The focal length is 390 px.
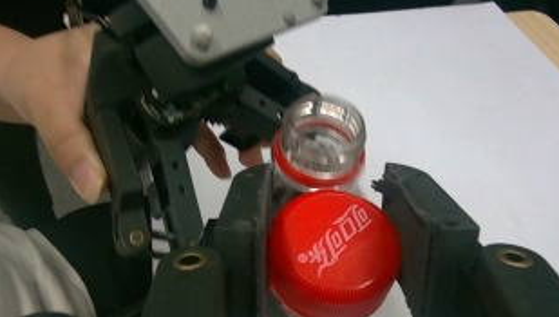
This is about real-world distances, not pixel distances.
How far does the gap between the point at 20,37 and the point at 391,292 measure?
29.7 cm

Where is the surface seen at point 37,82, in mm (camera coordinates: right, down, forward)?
(-107, -34, 178)

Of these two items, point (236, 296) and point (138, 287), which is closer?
point (236, 296)

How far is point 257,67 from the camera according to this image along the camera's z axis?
18.8cm

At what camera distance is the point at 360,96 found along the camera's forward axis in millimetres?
440

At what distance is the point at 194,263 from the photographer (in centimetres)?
7.1

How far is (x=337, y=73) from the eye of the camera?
0.464 meters

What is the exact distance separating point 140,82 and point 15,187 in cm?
40.9

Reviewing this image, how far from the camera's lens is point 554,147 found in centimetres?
39.9

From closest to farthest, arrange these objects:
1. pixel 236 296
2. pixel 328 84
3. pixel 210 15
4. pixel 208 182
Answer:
pixel 236 296 < pixel 210 15 < pixel 208 182 < pixel 328 84

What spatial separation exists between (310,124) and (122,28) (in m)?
0.080

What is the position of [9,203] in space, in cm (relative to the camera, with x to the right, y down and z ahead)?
(-32.4, 5.5, 48.0)

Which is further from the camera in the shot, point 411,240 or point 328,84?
point 328,84

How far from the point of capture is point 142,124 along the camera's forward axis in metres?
0.160

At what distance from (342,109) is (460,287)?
0.061 m

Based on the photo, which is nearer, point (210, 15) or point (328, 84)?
point (210, 15)

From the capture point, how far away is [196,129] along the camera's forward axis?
6.66 inches

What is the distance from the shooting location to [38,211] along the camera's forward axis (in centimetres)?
50.1

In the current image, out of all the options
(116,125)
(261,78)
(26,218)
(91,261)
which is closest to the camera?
(116,125)

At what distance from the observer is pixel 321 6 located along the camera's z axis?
0.141 meters

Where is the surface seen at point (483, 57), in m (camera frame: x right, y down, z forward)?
(0.259, -0.128, 0.492)

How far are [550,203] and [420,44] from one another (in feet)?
0.825

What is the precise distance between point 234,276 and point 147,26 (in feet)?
0.334
